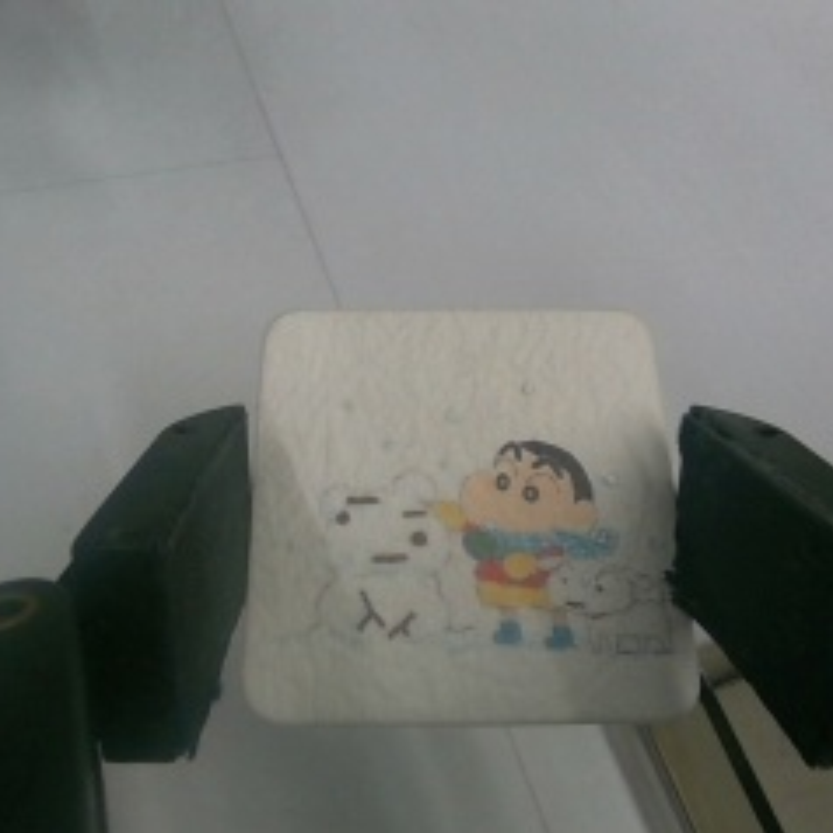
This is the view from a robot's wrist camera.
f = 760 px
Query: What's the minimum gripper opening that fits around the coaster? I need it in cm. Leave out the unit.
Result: 4.9
